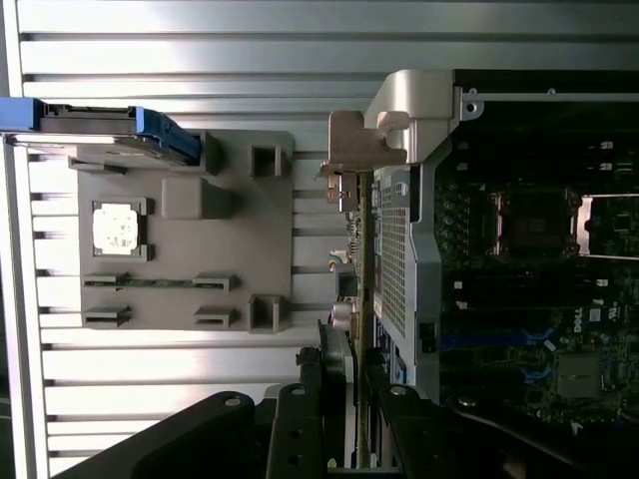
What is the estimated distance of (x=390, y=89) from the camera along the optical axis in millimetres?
248

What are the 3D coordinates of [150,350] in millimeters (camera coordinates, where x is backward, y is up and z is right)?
(-421, -115, -181)

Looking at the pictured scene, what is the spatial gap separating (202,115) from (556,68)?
372 millimetres

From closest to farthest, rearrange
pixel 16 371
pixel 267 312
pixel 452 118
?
pixel 452 118 → pixel 267 312 → pixel 16 371

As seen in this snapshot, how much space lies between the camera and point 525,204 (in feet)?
1.292

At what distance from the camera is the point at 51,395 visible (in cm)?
42.5

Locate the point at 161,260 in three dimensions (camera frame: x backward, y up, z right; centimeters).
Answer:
(-40.6, -1.7, -16.3)

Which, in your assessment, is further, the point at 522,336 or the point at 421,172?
the point at 522,336

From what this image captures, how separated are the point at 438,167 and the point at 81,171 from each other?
34.9 cm

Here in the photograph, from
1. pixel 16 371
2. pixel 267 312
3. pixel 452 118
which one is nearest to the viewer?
pixel 452 118

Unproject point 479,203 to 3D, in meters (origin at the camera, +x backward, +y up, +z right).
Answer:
(-0.393, 0.042, 0.162)

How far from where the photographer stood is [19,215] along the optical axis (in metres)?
0.407

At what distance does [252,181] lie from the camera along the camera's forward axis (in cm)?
40.4

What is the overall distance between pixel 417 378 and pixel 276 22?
36.2 centimetres

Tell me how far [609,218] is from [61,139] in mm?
491

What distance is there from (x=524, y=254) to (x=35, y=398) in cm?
54.3

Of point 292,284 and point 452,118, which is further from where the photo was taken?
point 292,284

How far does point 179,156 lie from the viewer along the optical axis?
0.331 m

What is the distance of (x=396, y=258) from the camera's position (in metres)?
0.299

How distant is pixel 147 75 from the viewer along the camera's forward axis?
40.3 cm

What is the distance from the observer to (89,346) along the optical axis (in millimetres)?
421

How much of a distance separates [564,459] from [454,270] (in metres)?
0.333

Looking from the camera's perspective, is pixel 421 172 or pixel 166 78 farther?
pixel 166 78
